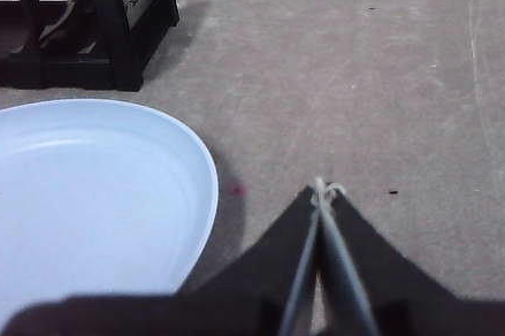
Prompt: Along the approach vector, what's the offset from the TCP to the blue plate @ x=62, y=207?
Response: 12.8 centimeters.

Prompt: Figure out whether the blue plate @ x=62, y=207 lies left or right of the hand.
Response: Left.

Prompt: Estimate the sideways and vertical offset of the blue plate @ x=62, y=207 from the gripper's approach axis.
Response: Left: 14.3 centimeters, down: 8.7 centimeters.

